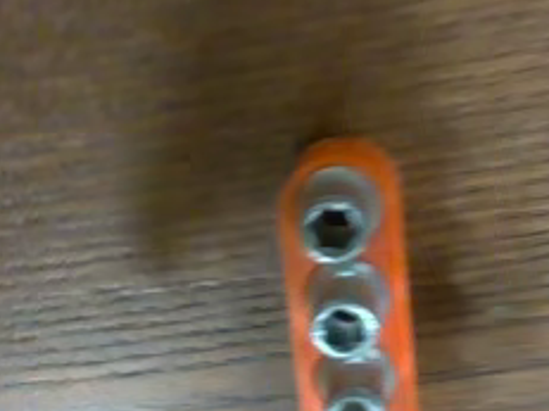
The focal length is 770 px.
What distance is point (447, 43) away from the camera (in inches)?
4.07

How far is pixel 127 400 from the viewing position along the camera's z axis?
0.13 meters

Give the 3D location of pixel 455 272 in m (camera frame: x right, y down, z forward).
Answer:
(0.027, 0.010, 0.112)

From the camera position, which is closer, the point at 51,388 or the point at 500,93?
the point at 500,93

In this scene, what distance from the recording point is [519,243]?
10.9 cm

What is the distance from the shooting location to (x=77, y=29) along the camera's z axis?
0.364 feet

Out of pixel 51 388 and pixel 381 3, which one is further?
pixel 51 388

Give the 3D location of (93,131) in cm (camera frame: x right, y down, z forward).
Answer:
(-2.6, -1.0, 11.5)

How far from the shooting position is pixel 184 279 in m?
0.12

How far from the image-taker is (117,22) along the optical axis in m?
0.11

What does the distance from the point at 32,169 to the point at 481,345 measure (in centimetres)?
7.2

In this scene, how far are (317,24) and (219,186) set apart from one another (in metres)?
0.03

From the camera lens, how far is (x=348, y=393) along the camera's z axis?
98 mm

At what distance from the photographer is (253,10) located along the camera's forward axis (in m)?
0.11

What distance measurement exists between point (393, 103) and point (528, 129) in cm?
1.9

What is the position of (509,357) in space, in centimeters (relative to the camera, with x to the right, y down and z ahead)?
(3.6, 2.3, 11.4)

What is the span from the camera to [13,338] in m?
0.13

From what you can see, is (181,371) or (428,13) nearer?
(428,13)
